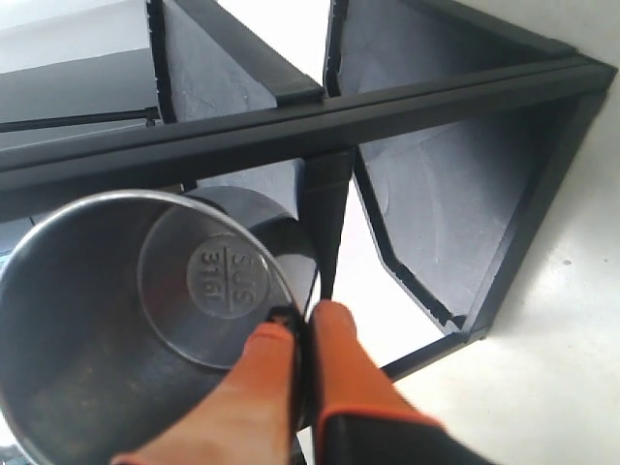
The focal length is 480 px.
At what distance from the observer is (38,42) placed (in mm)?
1253

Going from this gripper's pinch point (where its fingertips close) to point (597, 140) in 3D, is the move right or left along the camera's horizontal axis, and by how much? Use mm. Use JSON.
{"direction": "right", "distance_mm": 155}

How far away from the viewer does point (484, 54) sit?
1.000 ft

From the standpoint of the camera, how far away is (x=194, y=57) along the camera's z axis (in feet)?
0.948

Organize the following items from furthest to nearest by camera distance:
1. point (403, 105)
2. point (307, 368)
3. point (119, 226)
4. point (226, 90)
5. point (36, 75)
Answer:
point (36, 75) → point (226, 90) → point (403, 105) → point (119, 226) → point (307, 368)

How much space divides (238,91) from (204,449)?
0.193 meters

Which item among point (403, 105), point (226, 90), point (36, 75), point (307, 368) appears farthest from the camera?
point (36, 75)

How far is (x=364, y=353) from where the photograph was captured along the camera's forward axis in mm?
91

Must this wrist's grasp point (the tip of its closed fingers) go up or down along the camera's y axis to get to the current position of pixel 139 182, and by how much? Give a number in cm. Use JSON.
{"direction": "up", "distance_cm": 4.2}

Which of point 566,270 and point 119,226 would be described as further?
point 566,270

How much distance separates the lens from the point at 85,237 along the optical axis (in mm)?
142

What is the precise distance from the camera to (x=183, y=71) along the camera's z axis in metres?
0.322

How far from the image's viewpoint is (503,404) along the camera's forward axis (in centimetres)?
37.8

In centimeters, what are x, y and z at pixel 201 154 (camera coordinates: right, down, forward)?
(-3.7, -2.0, 16.4)

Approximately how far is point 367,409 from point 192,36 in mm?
261

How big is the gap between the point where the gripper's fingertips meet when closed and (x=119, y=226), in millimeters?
71

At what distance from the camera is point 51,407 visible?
14.1 cm

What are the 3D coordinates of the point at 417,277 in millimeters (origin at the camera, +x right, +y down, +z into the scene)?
(98, 59, 431)

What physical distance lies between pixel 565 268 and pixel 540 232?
0.026 metres

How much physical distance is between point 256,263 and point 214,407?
0.336 feet

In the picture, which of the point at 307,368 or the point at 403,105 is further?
the point at 403,105

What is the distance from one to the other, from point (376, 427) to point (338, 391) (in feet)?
0.037

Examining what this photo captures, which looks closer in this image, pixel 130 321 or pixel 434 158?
pixel 130 321

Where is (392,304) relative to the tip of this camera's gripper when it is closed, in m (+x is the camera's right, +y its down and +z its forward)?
(0.086, 0.062, 0.366)

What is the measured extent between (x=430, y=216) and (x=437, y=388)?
0.575 feet

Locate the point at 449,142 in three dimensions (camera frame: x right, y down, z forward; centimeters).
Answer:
(10.3, -5.1, 35.0)

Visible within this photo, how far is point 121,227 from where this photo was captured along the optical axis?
15.1 centimetres
